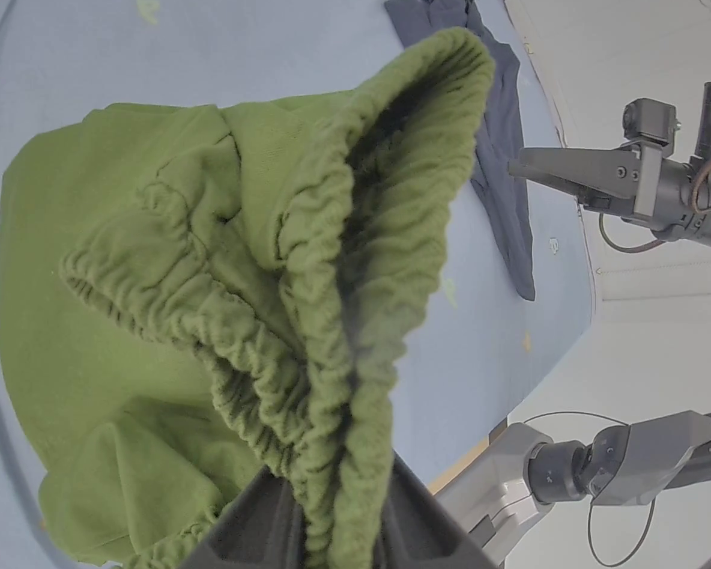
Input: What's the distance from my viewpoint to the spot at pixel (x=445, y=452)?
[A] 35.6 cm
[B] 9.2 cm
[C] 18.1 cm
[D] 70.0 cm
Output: A
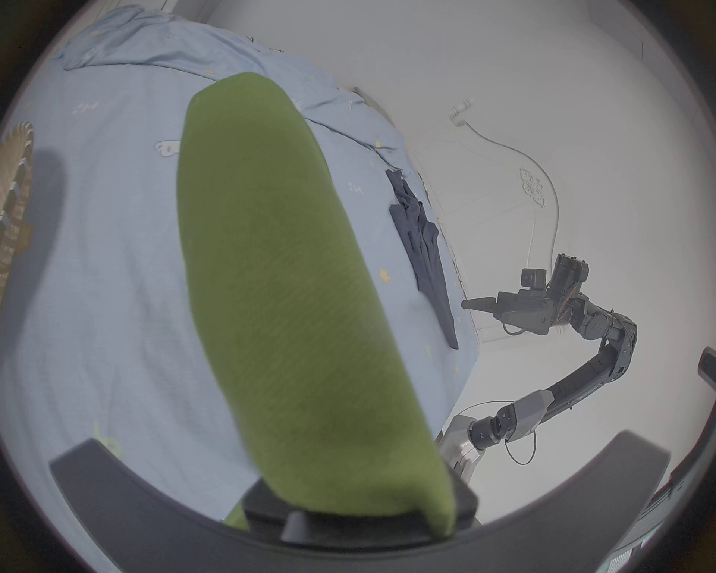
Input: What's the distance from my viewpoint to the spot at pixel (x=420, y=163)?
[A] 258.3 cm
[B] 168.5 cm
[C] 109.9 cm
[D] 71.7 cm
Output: C
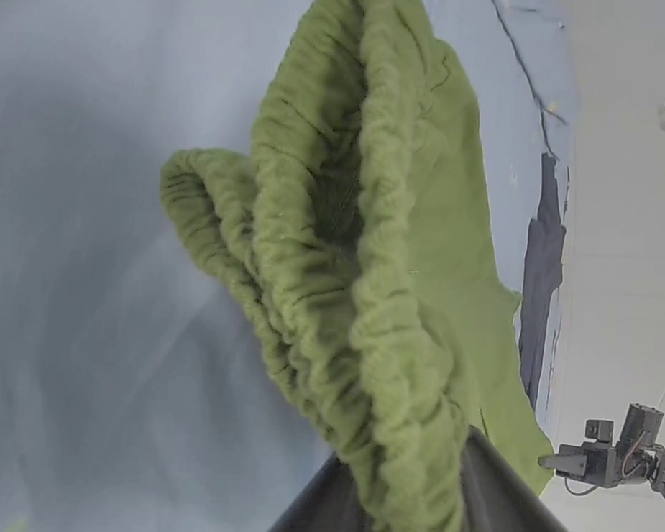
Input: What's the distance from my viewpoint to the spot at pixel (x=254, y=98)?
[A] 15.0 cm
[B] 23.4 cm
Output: A
